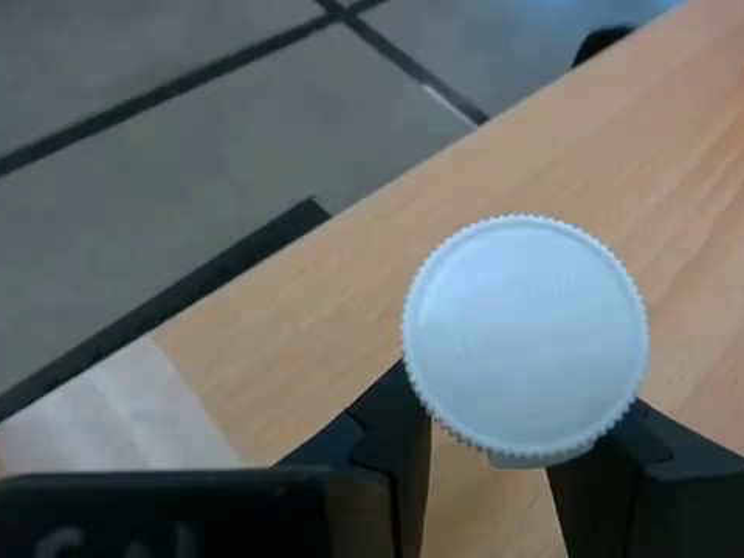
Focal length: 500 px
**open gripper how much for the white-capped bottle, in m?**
0.032

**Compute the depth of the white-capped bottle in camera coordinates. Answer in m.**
0.064

